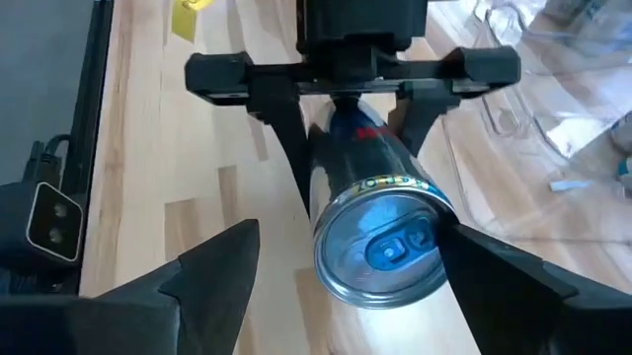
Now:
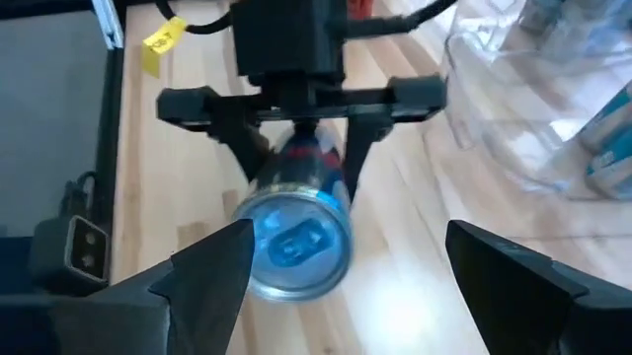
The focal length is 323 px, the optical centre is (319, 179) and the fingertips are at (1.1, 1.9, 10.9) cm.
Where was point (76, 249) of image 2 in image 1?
[39, 221]
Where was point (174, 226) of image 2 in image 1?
[161, 202]
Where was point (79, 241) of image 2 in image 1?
[44, 212]
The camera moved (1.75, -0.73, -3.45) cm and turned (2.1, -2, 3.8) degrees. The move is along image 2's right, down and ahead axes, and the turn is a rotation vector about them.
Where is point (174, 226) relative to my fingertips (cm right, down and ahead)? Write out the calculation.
Match in image 1: (161, 202)
Lens distortion: small
With the camera's turn undone = (161, 202) rotated by (-2.1, 2, -3.8) degrees = (176, 223)
Shift in y = 223 - 226 = -3 px, too small to triangulate
Depth: about 29.1 cm
Right of the camera: about -13.2 cm
Down from the camera: about 4.3 cm
Offset = (right, down, depth) - fingertips = (-13.2, 4.3, 29.1) - (1.1, 1.9, 10.9) = (-14.3, 2.4, 18.2) cm
Between the fingers? no
